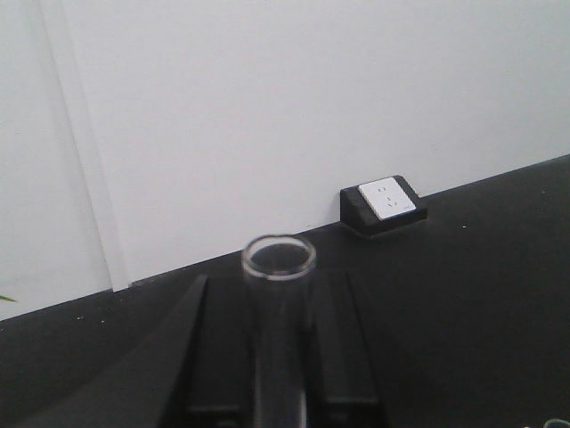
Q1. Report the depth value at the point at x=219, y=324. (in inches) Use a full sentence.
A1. Seen from the camera, the point at x=219, y=324 lies at a depth of 3.8 inches.

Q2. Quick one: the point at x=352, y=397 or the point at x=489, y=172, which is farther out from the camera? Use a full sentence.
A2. Checking the point at x=489, y=172 against the point at x=352, y=397, the farther from the camera turns out to be the point at x=489, y=172.

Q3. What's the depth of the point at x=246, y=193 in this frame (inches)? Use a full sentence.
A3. From the lens, the point at x=246, y=193 is about 30.5 inches away.

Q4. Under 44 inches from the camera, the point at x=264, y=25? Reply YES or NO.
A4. YES

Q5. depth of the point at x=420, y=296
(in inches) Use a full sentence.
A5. In camera coordinates, the point at x=420, y=296 has a depth of 25.0 inches.

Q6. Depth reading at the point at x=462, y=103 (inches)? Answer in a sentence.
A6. The distance between the camera and the point at x=462, y=103 comes out to 37.0 inches.

